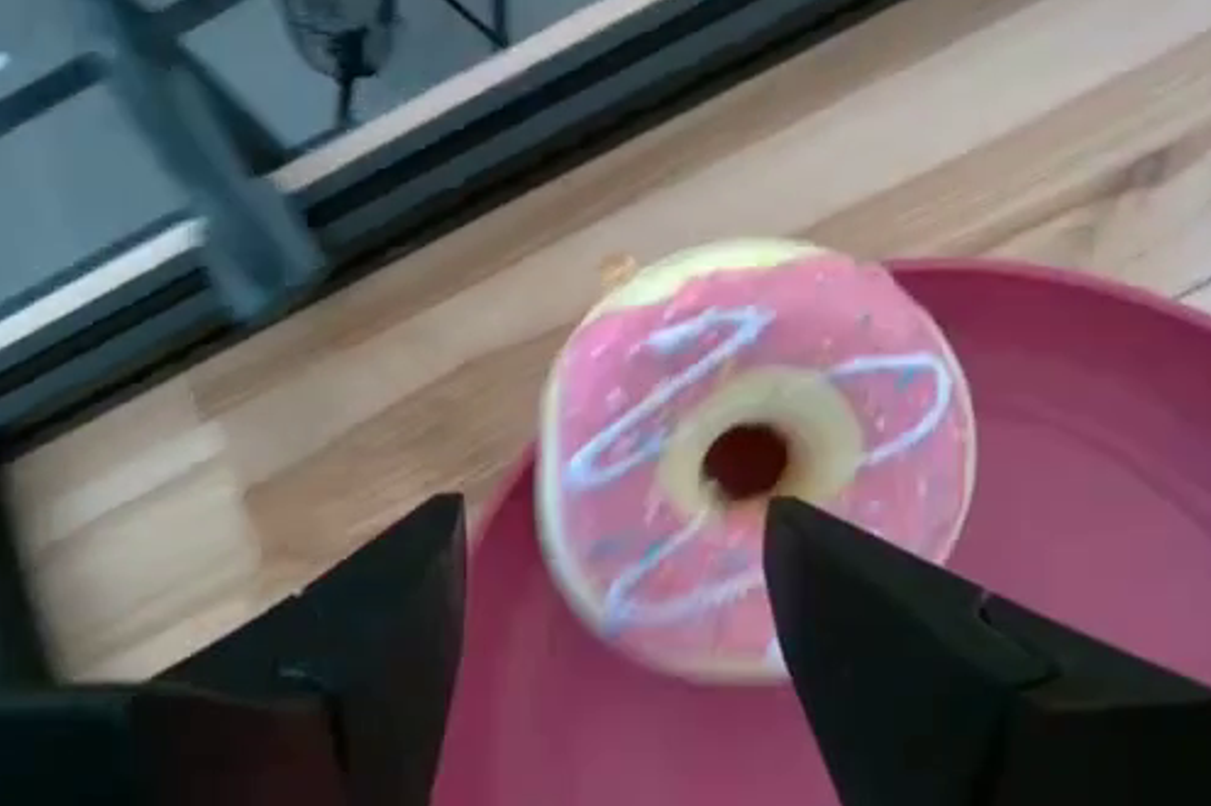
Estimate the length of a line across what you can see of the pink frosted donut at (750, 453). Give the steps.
Real span ≈ 7.8 cm
Edge pixels: (559, 583), (929, 315)
Apparent span = sqrt((929 - 559)^2 + (583 - 315)^2) = 457 px
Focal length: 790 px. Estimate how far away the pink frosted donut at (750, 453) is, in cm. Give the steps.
Distance = focal length * real span / apparent span = 790 * 7.8 / 457 = 13.5 cm
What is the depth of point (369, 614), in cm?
7.2
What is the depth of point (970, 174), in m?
0.180
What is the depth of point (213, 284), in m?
0.189
